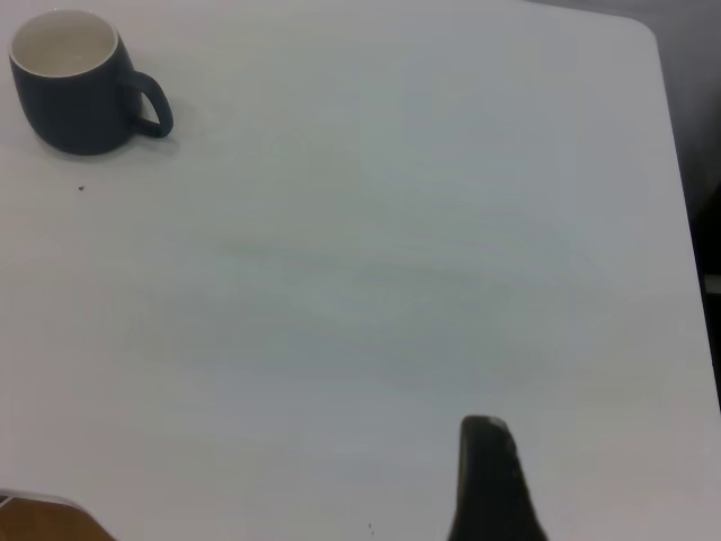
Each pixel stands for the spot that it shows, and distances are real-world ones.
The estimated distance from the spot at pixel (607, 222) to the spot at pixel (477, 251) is 12.2 centimeters.
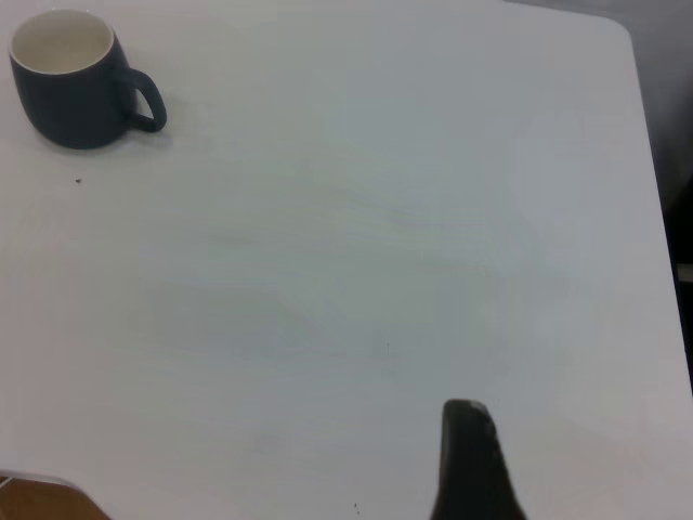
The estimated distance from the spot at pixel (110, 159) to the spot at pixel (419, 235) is 27.8 centimeters.
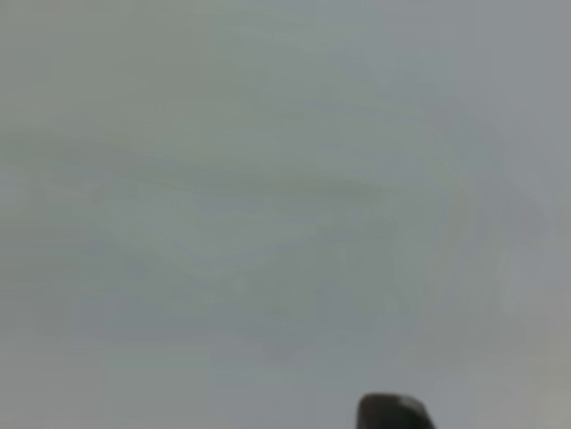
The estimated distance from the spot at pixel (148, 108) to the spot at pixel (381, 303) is 16.9 centimeters.
